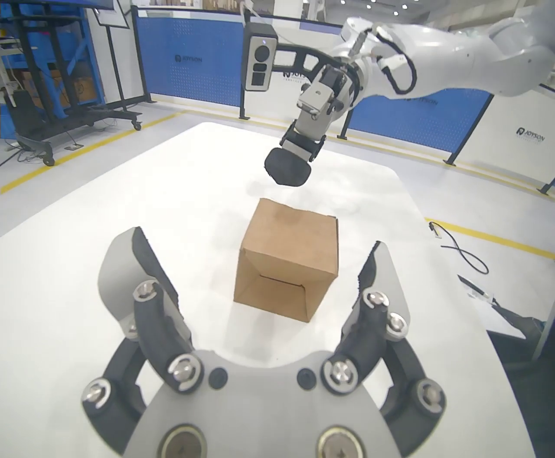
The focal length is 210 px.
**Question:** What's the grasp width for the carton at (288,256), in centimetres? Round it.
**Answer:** 8 cm

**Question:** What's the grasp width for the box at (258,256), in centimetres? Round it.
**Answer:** 8 cm

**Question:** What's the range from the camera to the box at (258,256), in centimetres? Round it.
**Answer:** 16 cm

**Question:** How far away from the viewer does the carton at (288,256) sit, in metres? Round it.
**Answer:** 0.16 m

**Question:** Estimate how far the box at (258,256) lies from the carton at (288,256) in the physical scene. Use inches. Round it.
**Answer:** 1 in

